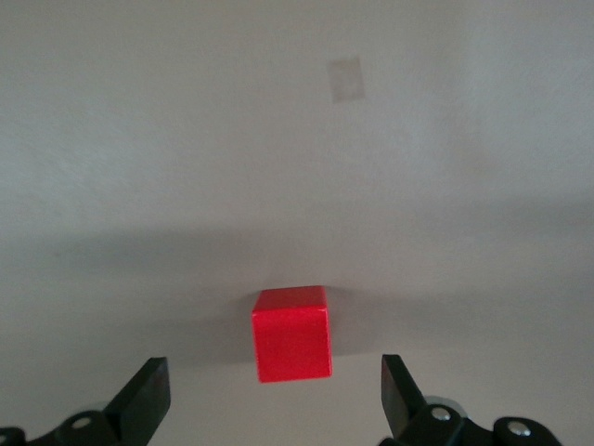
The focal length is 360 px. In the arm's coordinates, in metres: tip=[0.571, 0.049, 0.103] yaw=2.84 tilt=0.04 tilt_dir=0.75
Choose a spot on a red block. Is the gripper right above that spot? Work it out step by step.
Red block: at (291, 334)
Spot straight below the gripper: (285, 312)
Offset right in the picture ≈ 0.004 m
Offset up in the picture ≈ -0.013 m
Picture right, in the arm's axes = (cos(yaw), sin(yaw)) = (cos(2.84), sin(2.84)) = (-0.955, 0.297)
Picture up, in the arm's axes = (-sin(yaw), cos(yaw)) = (-0.297, -0.955)
Move = offset right * picture right + offset up * picture up = 0.004 * (-0.955, 0.297) + (-0.013) * (-0.297, -0.955) = (0.000, 0.014) m
Goal = tip + move = (0.571, 0.049) + (0.000, 0.014) = (0.571, 0.063) m
Distance to move = sqrt(0.000^2 + 0.014^2) = 0.014 m
Lined up (within 0.02 m)? 0.014 < 0.02, so yes
